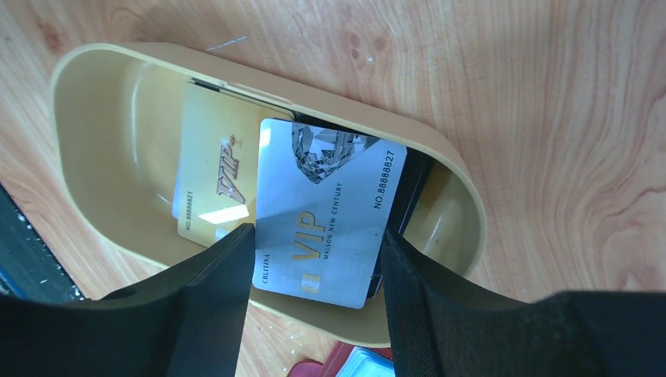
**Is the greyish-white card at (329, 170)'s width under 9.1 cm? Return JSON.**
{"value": true}

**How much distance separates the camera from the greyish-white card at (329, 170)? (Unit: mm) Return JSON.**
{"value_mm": 128}

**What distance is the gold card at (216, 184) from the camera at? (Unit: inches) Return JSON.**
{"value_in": 6.5}

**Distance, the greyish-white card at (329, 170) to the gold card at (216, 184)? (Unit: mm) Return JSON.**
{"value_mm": 68}

